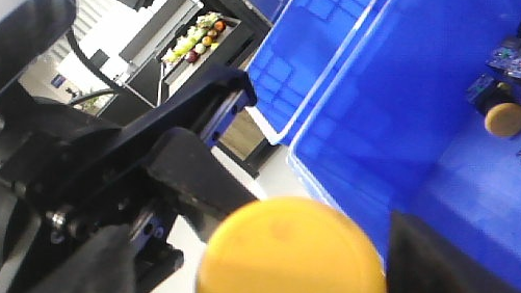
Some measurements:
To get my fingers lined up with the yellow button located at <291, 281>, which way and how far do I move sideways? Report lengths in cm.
right by 0.5 centimetres
